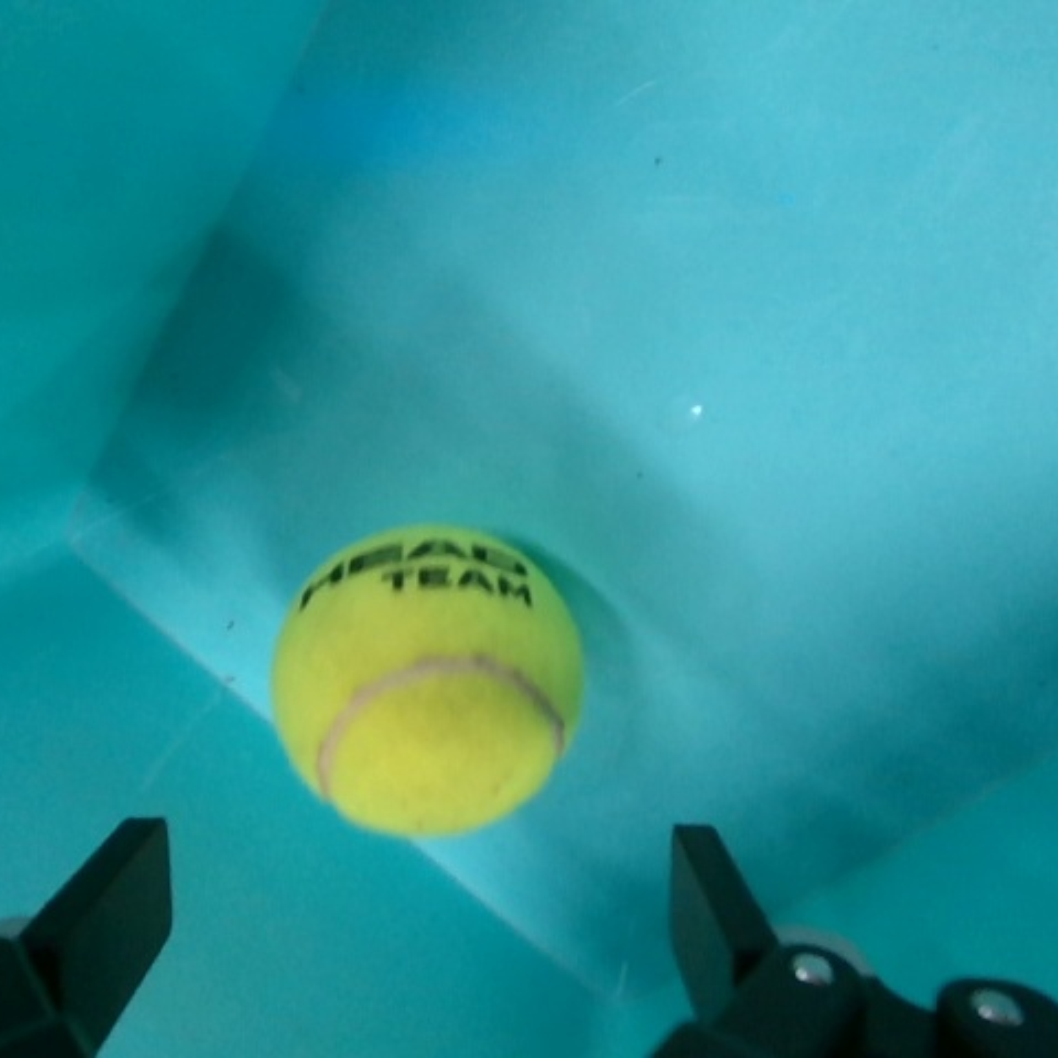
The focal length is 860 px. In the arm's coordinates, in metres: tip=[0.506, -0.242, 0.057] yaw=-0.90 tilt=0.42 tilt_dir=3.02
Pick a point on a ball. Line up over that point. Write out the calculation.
Ball: at (428, 682)
Where the gripper would land: (441, 814)
Offset right in the image ≈ -0.003 m
Offset up in the image ≈ 0.029 m
Image right, in the arm's axes = (cos(yaw), sin(yaw)) = (cos(-0.90), sin(-0.90)) = (0.622, -0.783)
Image up, in the arm's axes = (-sin(yaw), cos(yaw)) = (0.783, 0.622)
Move = offset right * image right + offset up * image up = -0.003 * (0.622, -0.783) + 0.029 * (0.783, 0.622) = (0.021, 0.020) m
Target = tip + move = (0.506, -0.242) + (0.021, 0.020) = (0.527, -0.222) m
Distance to move = sqrt(0.021^2 + 0.020^2) = 0.029 m
Lined up before moving (within 0.02 m)? 0.029 >= 0.02, so no
